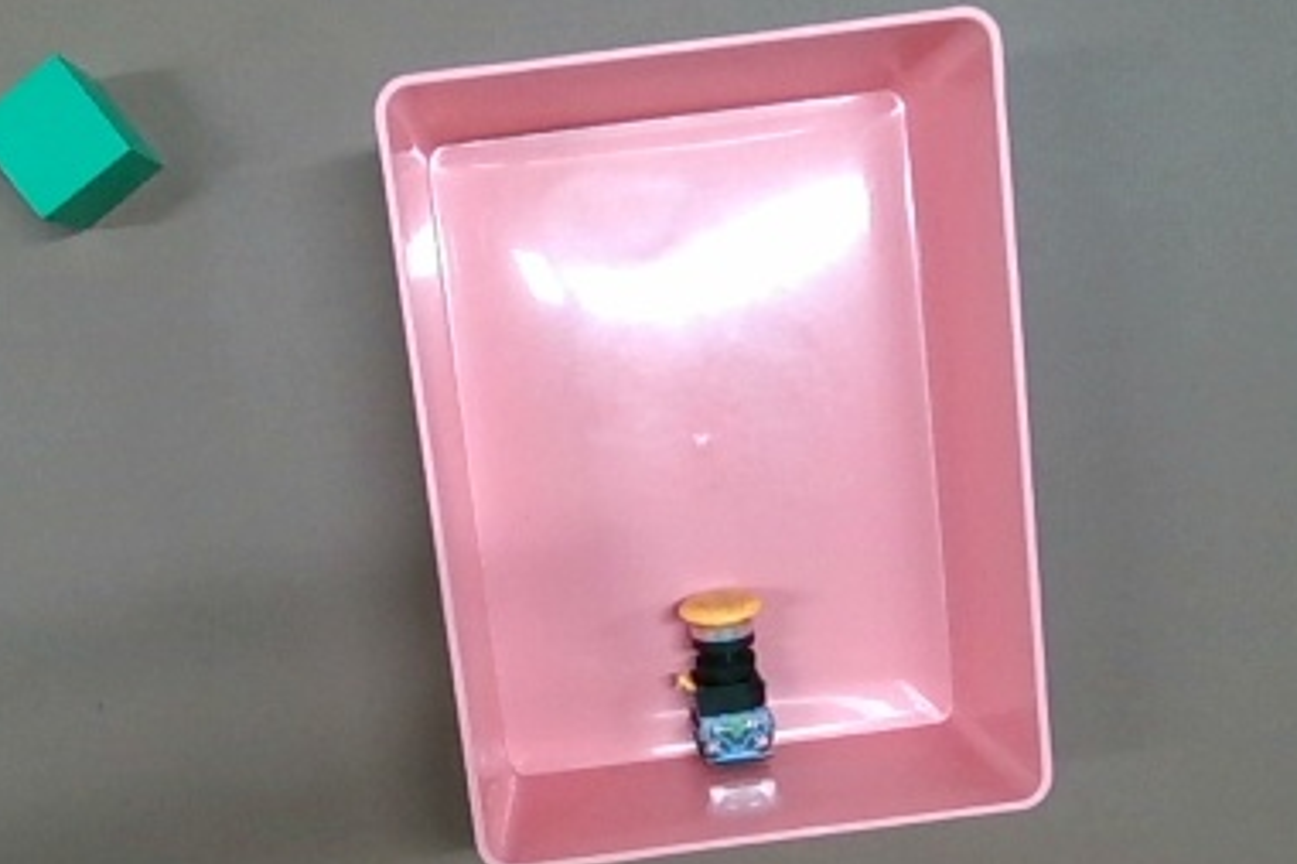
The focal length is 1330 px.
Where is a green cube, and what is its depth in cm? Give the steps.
Position in the image: (59, 134)
Edges: (17, 186), (114, 105)
Span in the image = √((114 − 17)² + (186 − 105)²) = 126 px
Physical span ≈ 5.4 cm
Distance from the camera = focal length × physical span ÷ span in the image = 1330 × 5.4 ÷ 126 = 57.0 cm
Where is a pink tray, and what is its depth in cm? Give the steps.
Position in the image: (711, 271)
Edges: (684, 45), (782, 834)
Span in the image = √((782 − 684)² + (834 − 45)²) = 795 px
Physical span ≈ 33.8 cm
Distance from the camera = focal length × physical span ÷ span in the image = 1330 × 33.8 ÷ 795 = 56.5 cm
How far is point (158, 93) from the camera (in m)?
0.591
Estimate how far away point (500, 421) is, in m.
0.623
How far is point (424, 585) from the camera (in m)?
0.636
